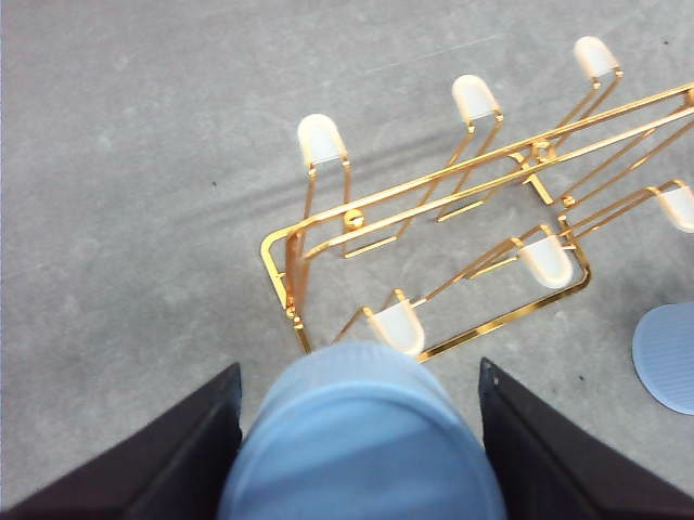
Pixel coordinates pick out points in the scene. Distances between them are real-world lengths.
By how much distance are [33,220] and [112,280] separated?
0.241 feet

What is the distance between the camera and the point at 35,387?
32.0cm

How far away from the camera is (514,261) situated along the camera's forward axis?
394 mm

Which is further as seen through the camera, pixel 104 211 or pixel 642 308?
pixel 642 308

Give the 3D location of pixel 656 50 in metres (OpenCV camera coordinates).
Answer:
(0.291, -0.206, 0.486)

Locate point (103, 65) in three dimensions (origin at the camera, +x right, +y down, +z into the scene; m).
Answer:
(-0.209, -0.157, 0.402)

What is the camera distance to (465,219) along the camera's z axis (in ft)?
1.311

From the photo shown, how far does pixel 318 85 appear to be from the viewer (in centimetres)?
42.3

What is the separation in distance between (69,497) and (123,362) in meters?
0.287

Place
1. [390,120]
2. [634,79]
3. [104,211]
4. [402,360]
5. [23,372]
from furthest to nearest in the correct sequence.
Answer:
[634,79], [390,120], [104,211], [23,372], [402,360]

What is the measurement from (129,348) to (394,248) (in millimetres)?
201

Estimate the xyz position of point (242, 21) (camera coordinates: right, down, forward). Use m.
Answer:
(-0.104, -0.209, 0.434)

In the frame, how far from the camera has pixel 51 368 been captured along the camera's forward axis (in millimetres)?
325

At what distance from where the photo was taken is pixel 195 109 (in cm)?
40.0

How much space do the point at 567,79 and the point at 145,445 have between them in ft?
1.581

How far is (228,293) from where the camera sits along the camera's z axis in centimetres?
35.6

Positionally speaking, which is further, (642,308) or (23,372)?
(642,308)

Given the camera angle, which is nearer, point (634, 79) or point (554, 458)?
point (554, 458)

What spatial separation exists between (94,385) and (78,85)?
237mm

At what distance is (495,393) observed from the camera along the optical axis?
10.9 cm

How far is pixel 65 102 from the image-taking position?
0.387m

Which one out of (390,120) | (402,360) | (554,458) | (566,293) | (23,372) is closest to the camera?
(554,458)

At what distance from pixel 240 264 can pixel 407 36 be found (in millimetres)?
262
